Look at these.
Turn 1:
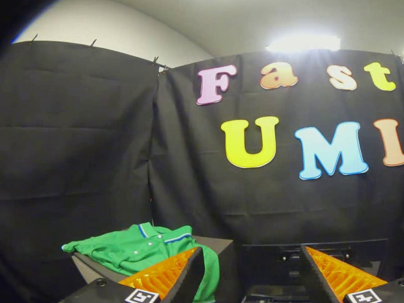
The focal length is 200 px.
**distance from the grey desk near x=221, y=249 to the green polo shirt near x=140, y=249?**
Approximately 0.194 m.

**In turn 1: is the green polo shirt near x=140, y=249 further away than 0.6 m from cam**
No.

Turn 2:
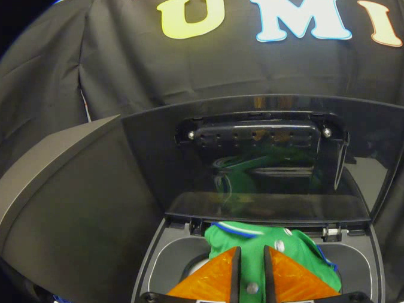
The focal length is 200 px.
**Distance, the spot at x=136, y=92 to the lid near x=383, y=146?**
Approximately 0.925 m.

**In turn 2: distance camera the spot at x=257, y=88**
Approximately 0.678 m.

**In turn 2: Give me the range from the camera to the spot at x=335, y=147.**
Approximately 0.173 m.

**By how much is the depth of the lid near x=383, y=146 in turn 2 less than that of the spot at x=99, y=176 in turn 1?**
0.761 m.

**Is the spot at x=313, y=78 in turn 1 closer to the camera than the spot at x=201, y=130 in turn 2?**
No.

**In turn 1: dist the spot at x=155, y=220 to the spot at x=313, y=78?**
Approximately 1.375 m.

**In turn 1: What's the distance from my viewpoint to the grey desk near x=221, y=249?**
Approximately 0.408 m.

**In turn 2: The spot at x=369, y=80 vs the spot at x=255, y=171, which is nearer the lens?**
The spot at x=255, y=171.

